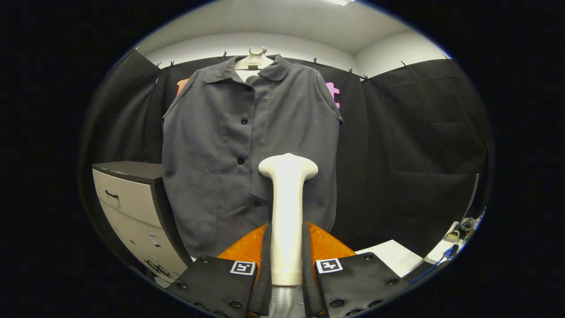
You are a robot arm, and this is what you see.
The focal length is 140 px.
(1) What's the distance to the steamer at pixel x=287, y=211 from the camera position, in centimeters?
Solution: Roughly 13.7 centimeters.
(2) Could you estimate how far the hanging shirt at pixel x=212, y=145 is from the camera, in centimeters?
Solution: Roughly 29.2 centimeters from the viewpoint.
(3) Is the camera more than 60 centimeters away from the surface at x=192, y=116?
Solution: no
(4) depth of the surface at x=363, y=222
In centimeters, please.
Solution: Maybe 102.1 centimeters.
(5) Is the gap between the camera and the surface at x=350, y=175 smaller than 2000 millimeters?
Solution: yes
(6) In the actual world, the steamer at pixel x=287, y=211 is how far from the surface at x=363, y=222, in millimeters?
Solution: Around 1223 millimeters.
